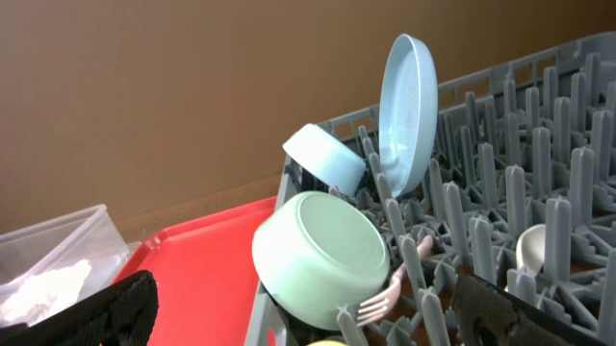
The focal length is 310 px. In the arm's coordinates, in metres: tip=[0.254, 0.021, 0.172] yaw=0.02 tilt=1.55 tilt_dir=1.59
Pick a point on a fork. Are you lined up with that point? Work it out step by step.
Fork: at (379, 303)
Going straight down, the gripper lands: below the image
Gap right in the image ~ 0.015 m
Gap up in the image ~ 0.086 m
Image right, in the arm's axes = (cos(yaw), sin(yaw)) = (cos(0.02), sin(0.02)) = (1.000, 0.020)
Image up, in the arm's axes = (-sin(yaw), cos(yaw)) = (-0.020, 1.000)
Move = gap right * image right + gap up * image up = 0.015 * (1.000, 0.020) + 0.086 * (-0.020, 1.000) = (0.013, 0.086) m
New position = tip + move = (0.254, 0.021) + (0.013, 0.086) = (0.267, 0.107) m
Length of the move = sqrt(0.013**2 + 0.086**2) = 0.087 m
Lined up (within 0.02 m)? 0.087 >= 0.02, so no
